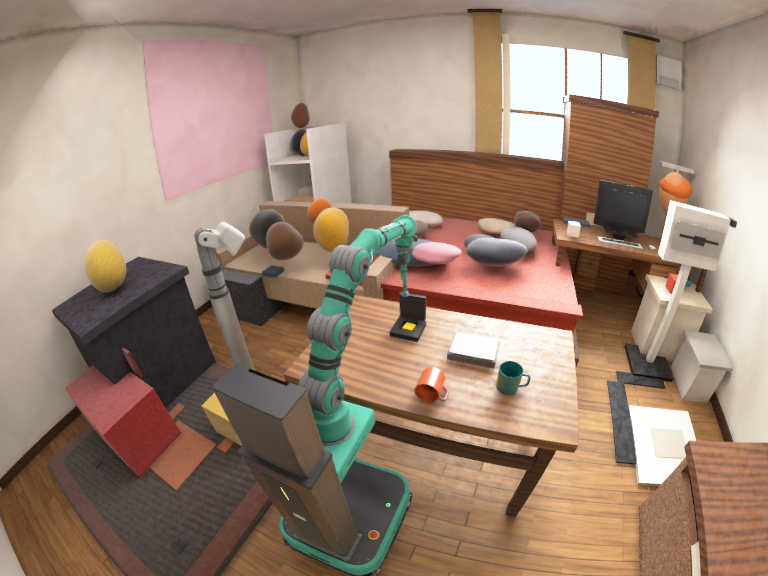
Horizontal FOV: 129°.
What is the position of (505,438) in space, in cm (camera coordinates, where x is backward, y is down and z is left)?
(-107.1, 53.1, -42.9)

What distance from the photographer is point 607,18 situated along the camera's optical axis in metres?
2.179

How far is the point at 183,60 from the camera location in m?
2.342

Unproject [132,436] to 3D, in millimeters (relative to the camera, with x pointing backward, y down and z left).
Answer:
(-1506, 884, 1498)

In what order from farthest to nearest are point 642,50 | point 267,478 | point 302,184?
point 302,184 → point 642,50 → point 267,478

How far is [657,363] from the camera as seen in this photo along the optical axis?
84.95 inches

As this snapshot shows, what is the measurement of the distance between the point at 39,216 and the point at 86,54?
131.2cm

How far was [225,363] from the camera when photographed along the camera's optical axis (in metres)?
2.591

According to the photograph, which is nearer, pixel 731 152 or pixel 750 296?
pixel 750 296

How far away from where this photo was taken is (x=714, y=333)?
1.882 metres

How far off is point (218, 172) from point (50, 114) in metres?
1.912

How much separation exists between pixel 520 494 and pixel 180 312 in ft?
7.918

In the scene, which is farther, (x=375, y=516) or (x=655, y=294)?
(x=655, y=294)

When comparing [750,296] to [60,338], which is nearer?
[750,296]

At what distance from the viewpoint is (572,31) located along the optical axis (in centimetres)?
254.2

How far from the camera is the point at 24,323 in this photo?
1485mm

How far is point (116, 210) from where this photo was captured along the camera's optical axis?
85.70 inches

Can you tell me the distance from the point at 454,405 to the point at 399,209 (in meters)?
2.164

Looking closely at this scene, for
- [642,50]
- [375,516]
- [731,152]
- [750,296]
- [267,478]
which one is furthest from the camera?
[642,50]

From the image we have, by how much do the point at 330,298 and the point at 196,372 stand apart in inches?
80.21

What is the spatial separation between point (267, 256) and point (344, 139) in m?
1.756

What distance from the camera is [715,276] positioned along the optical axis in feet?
6.438

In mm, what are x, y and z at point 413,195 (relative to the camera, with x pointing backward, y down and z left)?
(-3916, -1093, -349)
